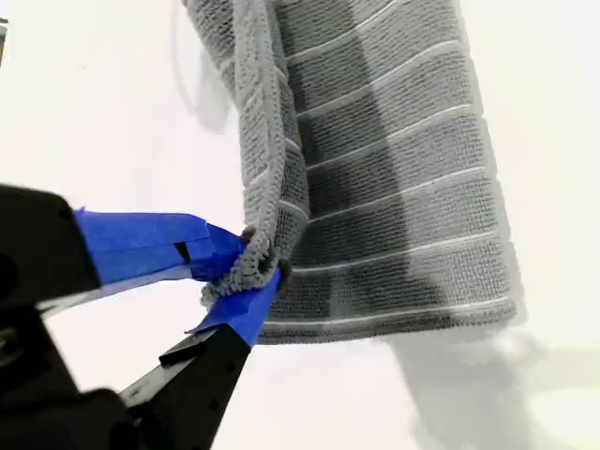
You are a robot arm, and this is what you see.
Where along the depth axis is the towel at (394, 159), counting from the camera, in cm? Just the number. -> 17
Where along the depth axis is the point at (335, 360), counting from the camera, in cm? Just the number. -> 19
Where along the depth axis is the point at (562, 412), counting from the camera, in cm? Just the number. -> 15
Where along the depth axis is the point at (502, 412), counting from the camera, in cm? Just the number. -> 16
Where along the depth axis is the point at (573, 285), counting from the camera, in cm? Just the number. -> 15
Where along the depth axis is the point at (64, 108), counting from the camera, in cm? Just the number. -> 26
